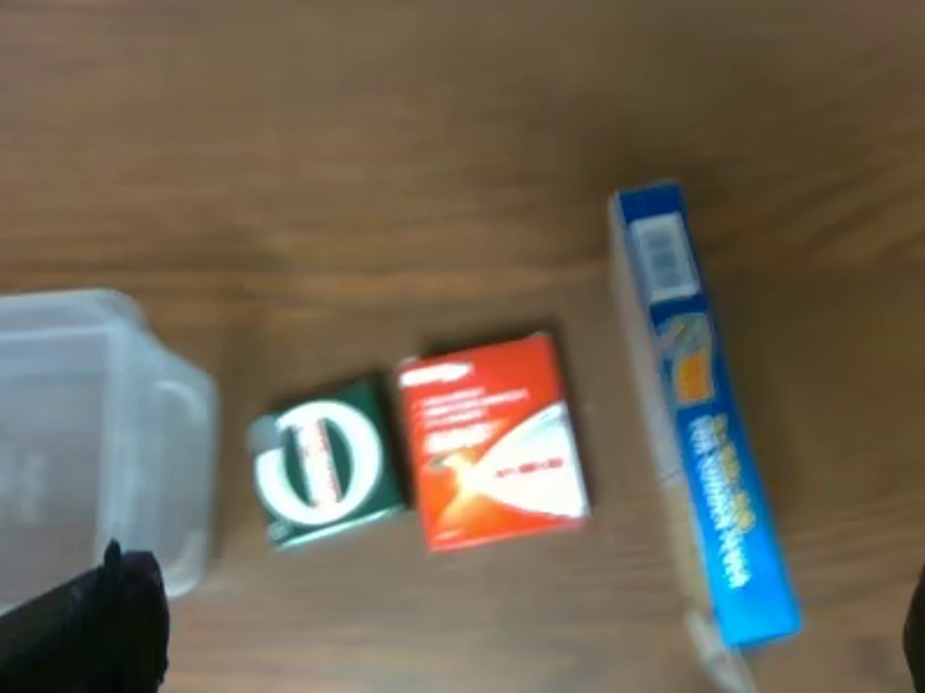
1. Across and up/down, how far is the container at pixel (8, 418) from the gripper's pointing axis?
left 274mm, down 125mm
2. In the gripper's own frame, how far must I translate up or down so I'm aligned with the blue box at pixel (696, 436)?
down 70mm
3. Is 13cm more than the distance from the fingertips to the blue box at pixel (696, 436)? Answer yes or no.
no
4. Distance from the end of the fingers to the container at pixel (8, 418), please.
about 398mm
